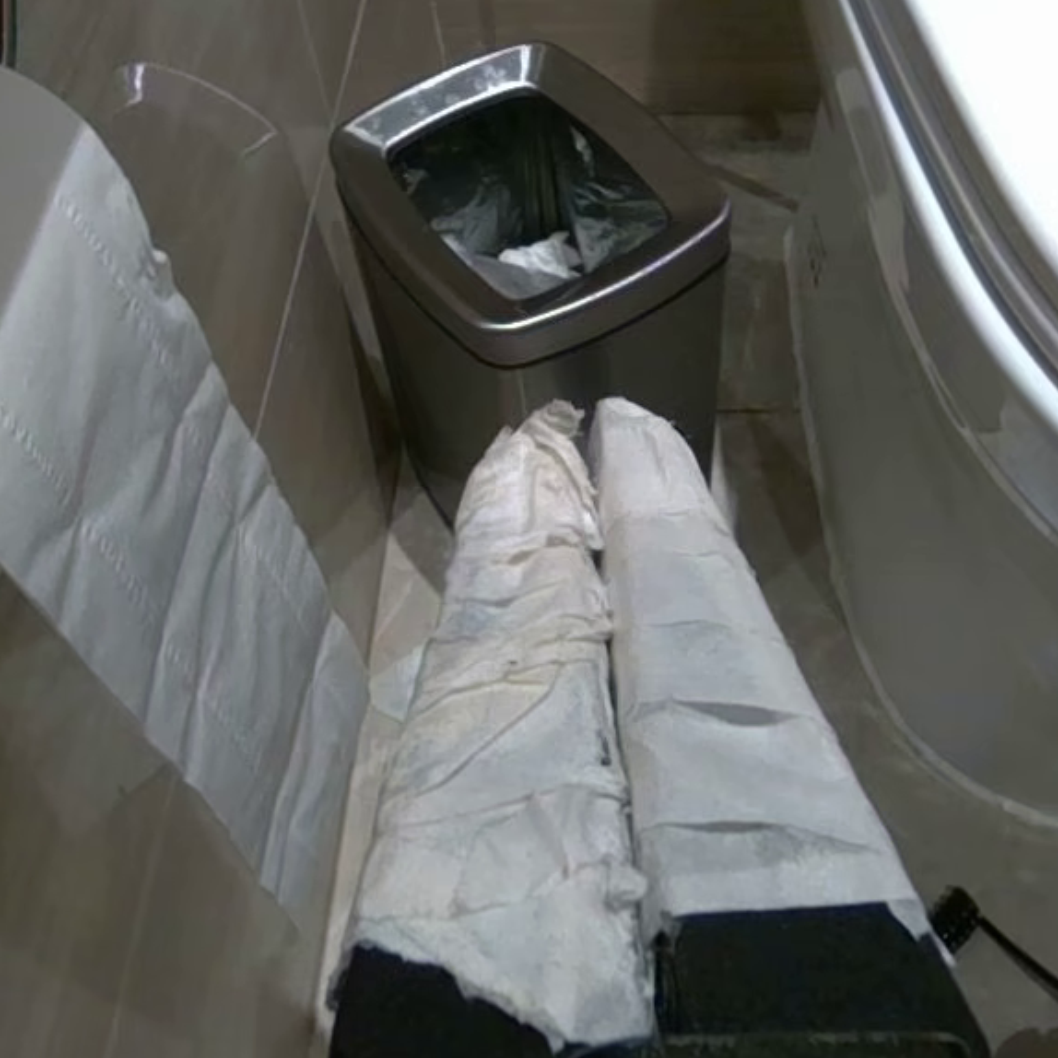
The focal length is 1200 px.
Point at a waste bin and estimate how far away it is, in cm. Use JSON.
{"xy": [535, 209], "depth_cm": 86.2}
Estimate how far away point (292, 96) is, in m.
0.714
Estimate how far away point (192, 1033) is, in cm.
56.7
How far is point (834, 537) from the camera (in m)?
0.853
